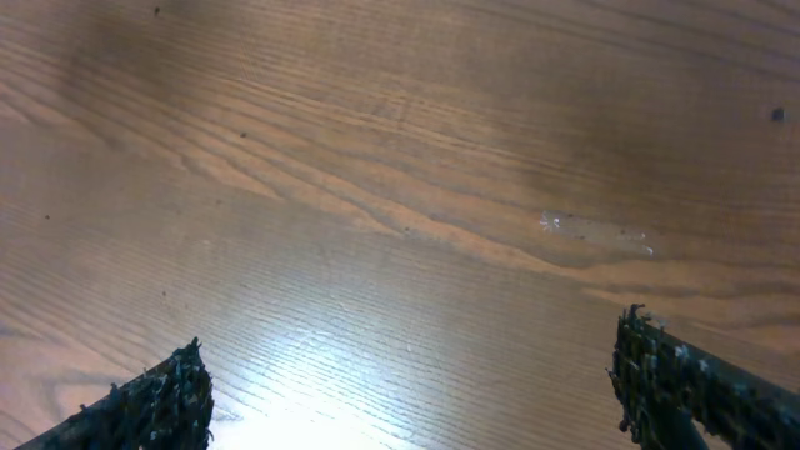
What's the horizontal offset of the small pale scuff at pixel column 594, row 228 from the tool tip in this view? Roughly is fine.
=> The side offset from the fingertips to the small pale scuff at pixel column 594, row 228 works out to 6 inches to the right.
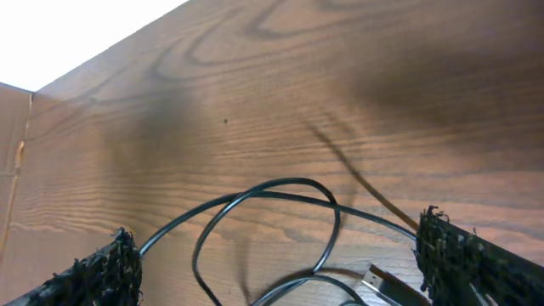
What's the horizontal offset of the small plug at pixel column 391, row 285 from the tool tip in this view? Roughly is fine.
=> The side offset from the fingertips to the small plug at pixel column 391, row 285 works out to 4 inches to the right.
